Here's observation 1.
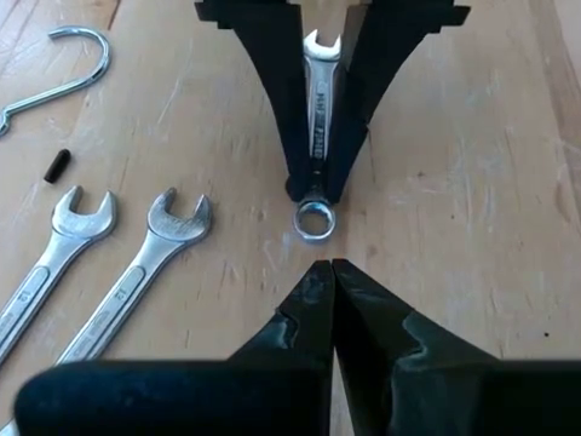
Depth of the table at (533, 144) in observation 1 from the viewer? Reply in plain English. Its depth is about 17.6 centimetres.
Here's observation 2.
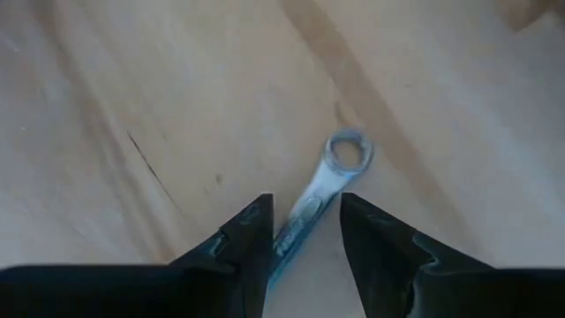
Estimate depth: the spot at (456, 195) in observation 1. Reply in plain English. 16.5 centimetres.
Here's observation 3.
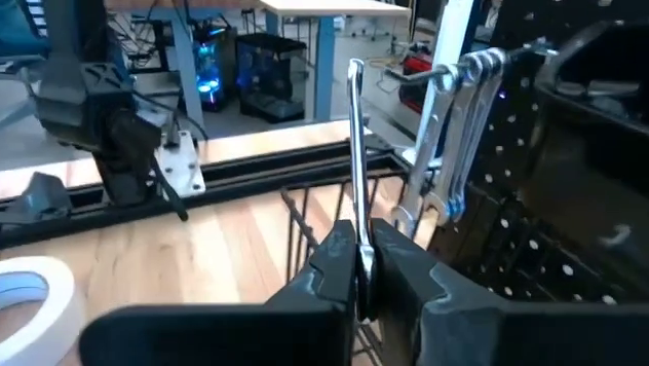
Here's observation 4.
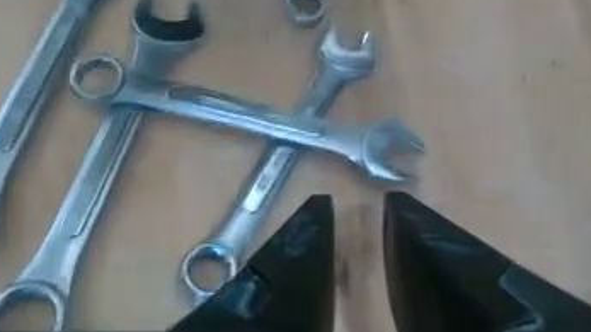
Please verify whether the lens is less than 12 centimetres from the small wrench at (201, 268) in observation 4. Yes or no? no
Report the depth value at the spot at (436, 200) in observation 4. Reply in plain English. 18.5 centimetres from the camera.
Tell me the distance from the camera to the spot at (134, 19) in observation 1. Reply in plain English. Somewhere near 20.3 centimetres.
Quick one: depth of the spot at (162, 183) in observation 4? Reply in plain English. Depth: 16.4 centimetres.
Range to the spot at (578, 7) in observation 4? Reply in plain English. Looks like 24.3 centimetres.
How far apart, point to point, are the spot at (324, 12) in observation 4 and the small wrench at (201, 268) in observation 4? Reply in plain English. It comes to 10.5 centimetres.
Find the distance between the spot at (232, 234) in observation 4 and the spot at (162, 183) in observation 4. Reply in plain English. ~2.6 centimetres
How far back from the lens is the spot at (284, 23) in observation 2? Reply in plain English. It's about 13.5 centimetres away.
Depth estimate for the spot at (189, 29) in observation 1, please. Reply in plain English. Approximately 20.1 centimetres.
